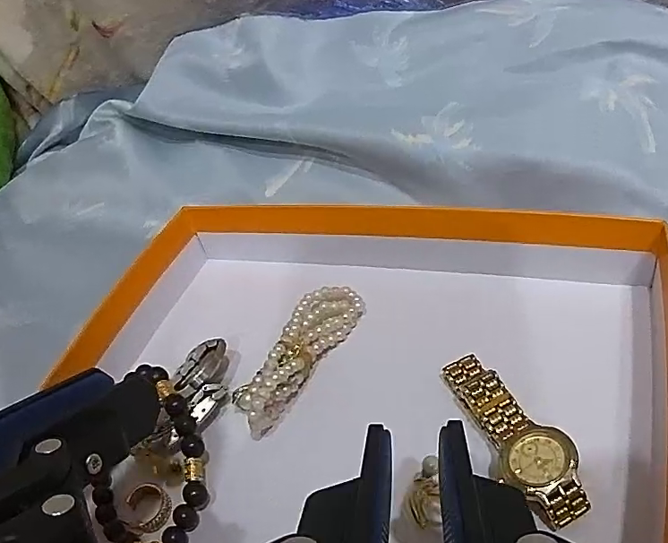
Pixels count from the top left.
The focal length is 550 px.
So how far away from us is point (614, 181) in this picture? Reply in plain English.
By my estimate, point (614, 181) is 0.206 meters from the camera.
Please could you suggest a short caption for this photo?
Gripper over a jewellery tray
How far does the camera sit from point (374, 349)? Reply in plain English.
The distance from the camera to point (374, 349) is 0.196 meters.
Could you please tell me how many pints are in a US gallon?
8 pints
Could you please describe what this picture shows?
A robotic gripper reaches over a white tray with an orange rim that holds watches, pearl strands, a dark beaded bracelet and small gold jewellery, all resting on light blue patterned fabric.
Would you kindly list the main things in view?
Watches, pearl strands, beaded bracelet, small gold jewellery, tray, gripper, blue fabric
